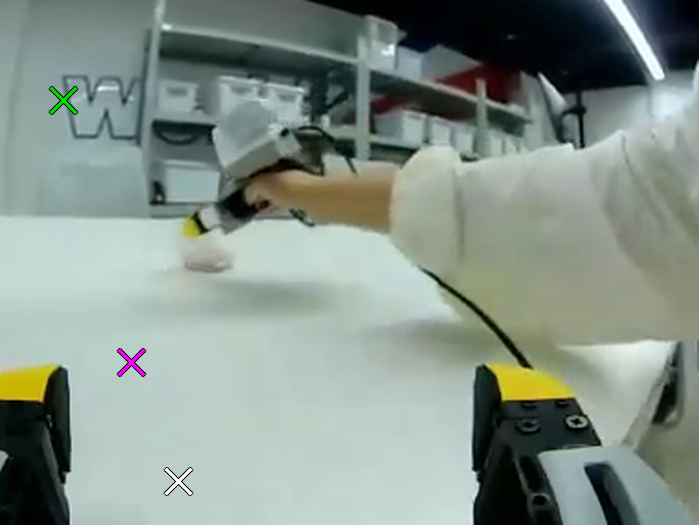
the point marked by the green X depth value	1962 millimeters
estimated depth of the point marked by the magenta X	225 millimeters
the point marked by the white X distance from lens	132 millimeters
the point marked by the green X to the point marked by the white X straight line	2876 millimeters
